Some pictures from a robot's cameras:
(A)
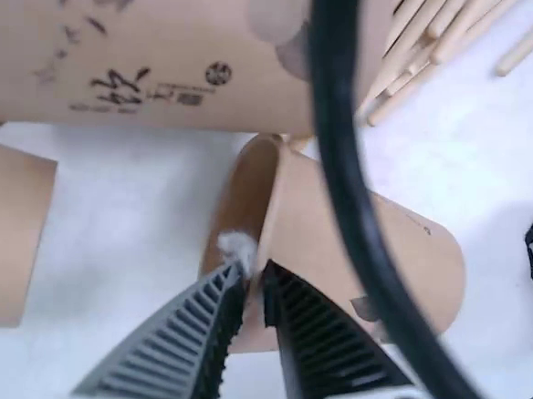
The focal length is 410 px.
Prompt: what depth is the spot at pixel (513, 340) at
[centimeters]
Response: about 30.3 centimeters

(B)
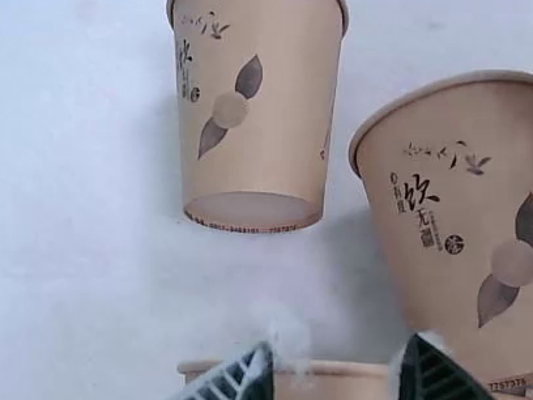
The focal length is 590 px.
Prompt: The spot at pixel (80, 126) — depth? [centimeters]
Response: about 28.6 centimeters

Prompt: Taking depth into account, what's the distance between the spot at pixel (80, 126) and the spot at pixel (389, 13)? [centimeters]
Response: about 15.3 centimeters

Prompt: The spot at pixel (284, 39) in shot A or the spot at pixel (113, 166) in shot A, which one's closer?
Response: the spot at pixel (284, 39) in shot A

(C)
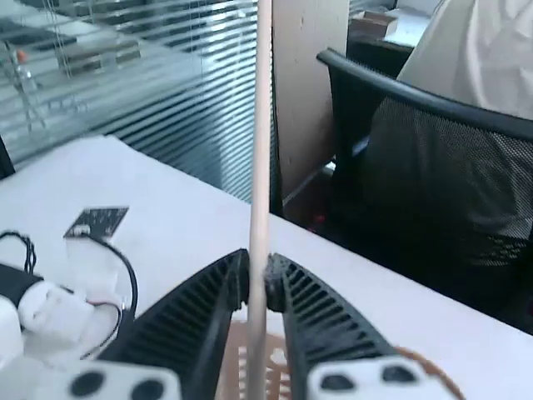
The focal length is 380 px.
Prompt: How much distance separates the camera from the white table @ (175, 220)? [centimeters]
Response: about 58.7 centimeters

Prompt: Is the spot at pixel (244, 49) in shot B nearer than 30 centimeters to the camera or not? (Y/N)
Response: Y

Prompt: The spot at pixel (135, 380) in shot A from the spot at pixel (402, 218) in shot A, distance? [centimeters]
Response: about 14.4 centimeters

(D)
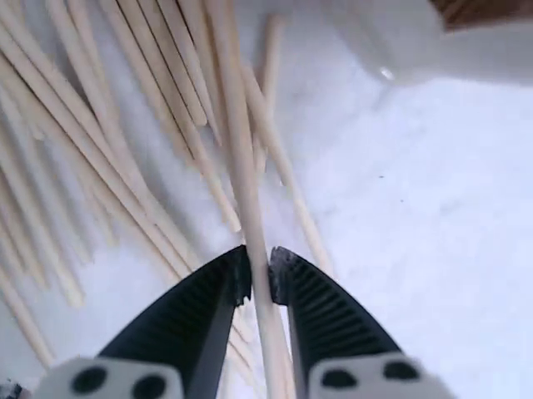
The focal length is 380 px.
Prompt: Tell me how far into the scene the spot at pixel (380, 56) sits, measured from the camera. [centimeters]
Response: about 12.7 centimeters

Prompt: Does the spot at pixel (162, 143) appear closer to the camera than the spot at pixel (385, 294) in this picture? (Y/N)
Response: Y

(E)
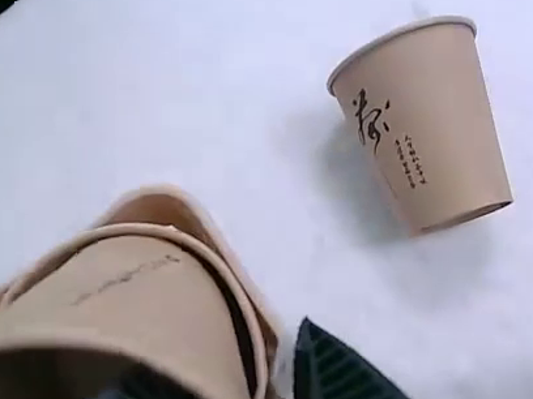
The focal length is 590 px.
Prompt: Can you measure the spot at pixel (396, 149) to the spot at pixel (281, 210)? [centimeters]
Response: about 7.7 centimeters

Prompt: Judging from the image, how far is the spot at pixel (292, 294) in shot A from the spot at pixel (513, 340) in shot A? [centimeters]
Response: about 26.5 centimeters

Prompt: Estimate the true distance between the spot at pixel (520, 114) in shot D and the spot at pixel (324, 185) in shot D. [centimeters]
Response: about 8.0 centimeters

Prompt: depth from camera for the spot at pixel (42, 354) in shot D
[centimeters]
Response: about 17.0 centimeters

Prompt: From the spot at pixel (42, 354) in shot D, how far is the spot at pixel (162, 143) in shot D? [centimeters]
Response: about 11.5 centimeters

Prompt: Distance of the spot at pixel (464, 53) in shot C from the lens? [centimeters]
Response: about 62.6 centimeters

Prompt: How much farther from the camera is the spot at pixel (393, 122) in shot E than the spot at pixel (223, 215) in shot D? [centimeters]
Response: 11.9 centimeters

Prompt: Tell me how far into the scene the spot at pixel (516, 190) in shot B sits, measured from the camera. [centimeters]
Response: about 16.2 centimeters

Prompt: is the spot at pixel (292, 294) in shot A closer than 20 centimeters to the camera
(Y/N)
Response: Y

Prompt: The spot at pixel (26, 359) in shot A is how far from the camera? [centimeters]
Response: about 20.3 centimeters

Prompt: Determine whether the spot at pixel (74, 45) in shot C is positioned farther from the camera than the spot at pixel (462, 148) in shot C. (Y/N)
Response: Y

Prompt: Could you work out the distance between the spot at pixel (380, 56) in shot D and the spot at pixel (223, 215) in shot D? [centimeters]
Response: about 7.8 centimeters

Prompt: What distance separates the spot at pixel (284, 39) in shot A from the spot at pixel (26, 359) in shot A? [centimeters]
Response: about 19.9 centimeters

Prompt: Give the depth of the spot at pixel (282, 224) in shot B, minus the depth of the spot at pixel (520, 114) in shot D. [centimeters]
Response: 8.9 centimeters

